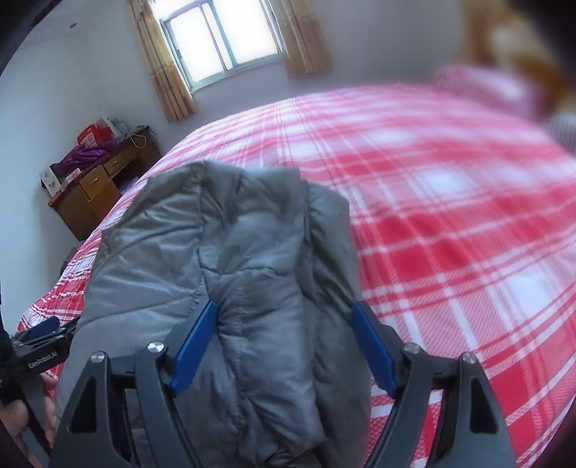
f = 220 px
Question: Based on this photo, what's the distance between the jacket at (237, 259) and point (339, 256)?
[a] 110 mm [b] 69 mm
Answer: [b] 69 mm

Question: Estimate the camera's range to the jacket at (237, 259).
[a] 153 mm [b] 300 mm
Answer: [a] 153 mm

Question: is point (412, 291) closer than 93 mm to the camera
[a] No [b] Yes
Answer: [a] No

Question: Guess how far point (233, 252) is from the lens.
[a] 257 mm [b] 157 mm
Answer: [b] 157 mm

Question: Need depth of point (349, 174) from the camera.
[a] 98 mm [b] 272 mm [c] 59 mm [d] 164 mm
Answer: [b] 272 mm

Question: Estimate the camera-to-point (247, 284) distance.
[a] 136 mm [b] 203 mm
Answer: [a] 136 mm

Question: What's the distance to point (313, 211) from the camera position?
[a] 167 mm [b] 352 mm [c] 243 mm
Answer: [a] 167 mm

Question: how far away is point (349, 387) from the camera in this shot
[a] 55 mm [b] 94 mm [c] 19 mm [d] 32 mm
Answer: [b] 94 mm

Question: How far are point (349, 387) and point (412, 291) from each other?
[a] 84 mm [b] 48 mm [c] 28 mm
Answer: [a] 84 mm

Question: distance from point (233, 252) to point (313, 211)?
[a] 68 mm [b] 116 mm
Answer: [a] 68 mm

